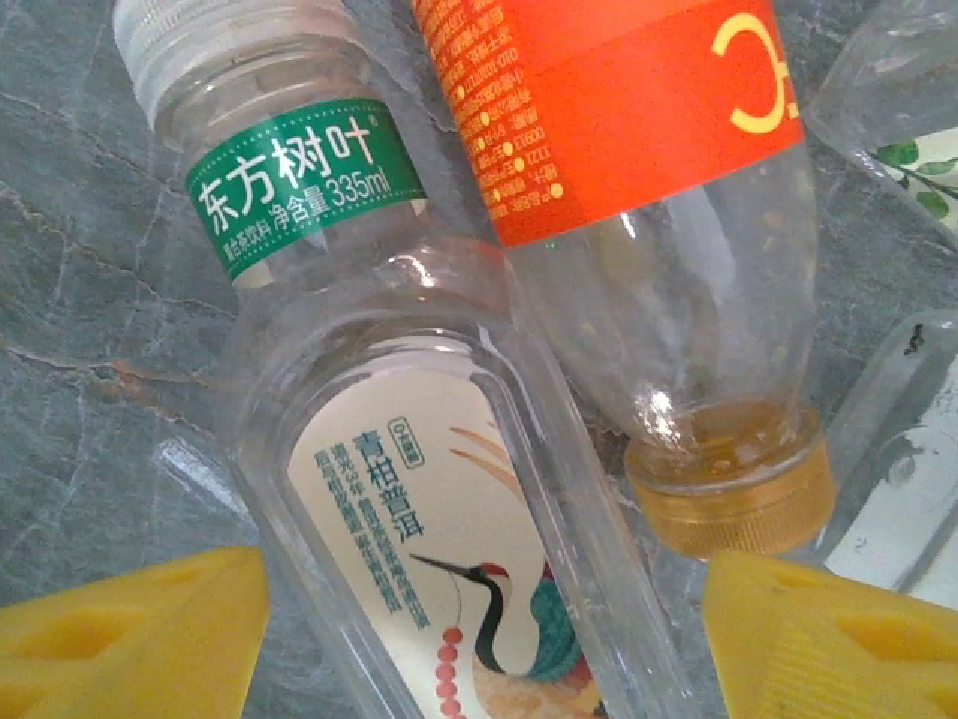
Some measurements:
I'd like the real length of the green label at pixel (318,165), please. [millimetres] about 36 millimetres
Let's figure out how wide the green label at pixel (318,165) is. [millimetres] about 18 millimetres
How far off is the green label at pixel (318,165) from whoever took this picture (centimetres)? about 9.2 centimetres
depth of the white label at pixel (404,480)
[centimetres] about 8.8 centimetres
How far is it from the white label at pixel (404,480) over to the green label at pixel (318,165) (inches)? about 2.0 inches
